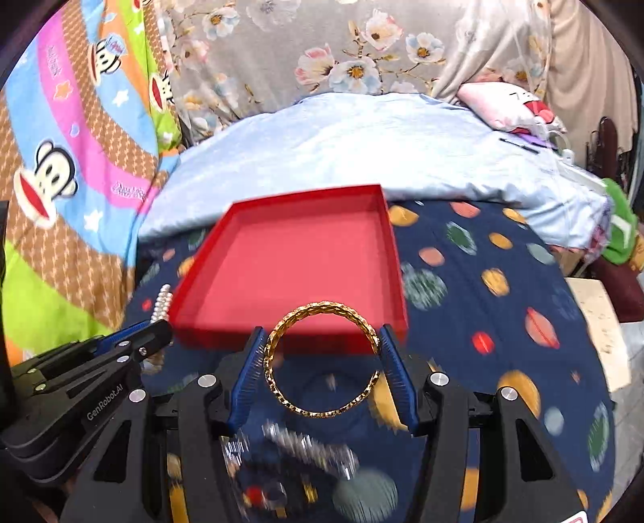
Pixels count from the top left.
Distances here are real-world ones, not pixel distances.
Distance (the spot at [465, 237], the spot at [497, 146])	44.0 cm.
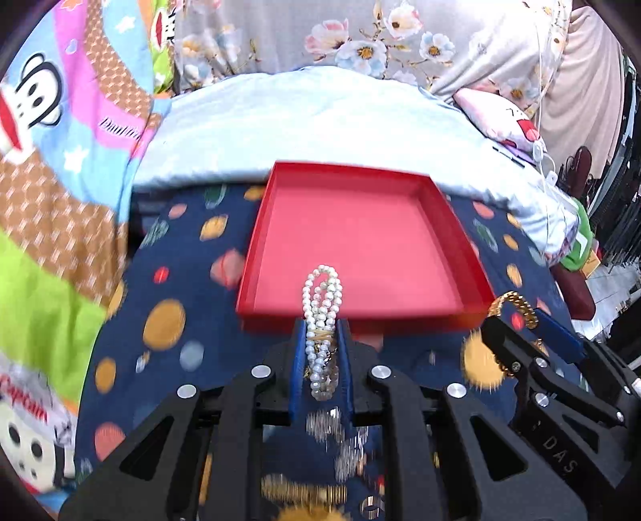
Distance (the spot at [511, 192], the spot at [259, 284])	53.3 cm.
